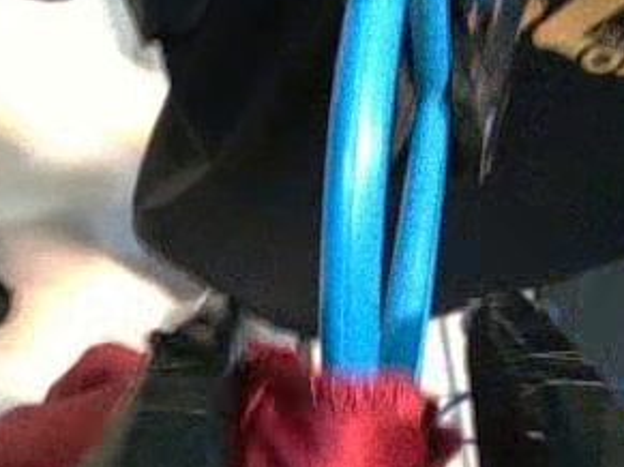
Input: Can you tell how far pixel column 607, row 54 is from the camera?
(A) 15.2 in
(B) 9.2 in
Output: A
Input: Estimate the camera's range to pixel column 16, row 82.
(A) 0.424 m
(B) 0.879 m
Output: B
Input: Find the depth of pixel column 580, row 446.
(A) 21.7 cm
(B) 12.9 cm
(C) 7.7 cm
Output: C
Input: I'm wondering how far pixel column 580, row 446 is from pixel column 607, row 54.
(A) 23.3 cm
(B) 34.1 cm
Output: B
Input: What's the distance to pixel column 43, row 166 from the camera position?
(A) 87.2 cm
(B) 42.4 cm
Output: A
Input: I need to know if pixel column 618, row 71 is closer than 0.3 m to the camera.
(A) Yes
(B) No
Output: B
